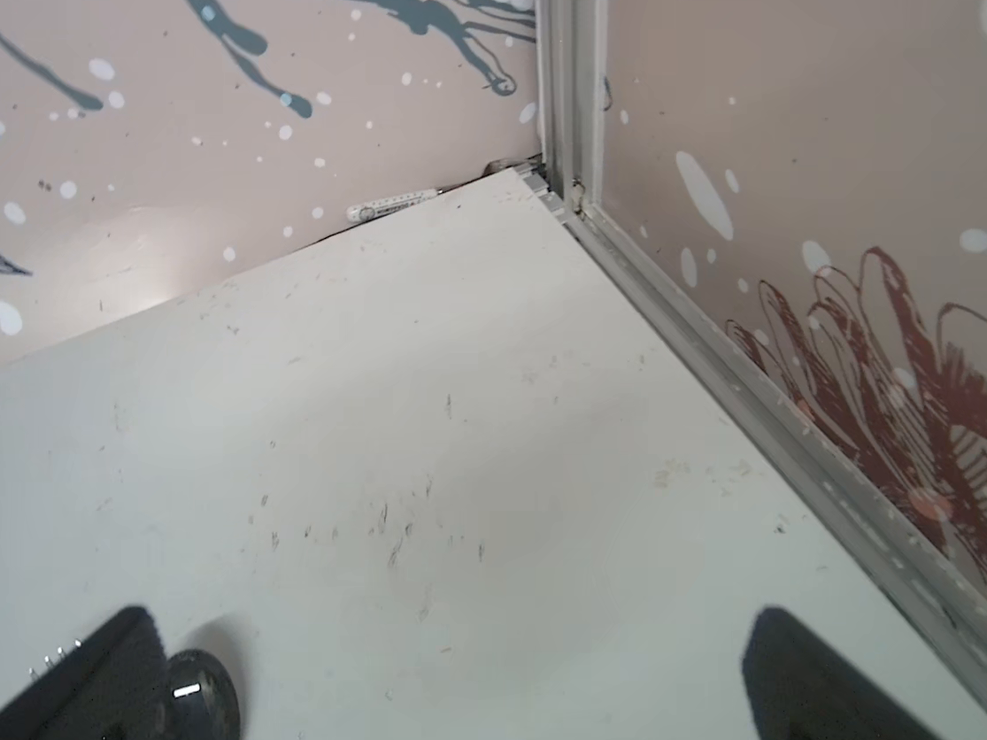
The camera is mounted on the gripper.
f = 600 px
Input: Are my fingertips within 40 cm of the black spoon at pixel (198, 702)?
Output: Yes.
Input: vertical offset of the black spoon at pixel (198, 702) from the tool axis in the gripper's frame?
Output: 17.4 cm down.
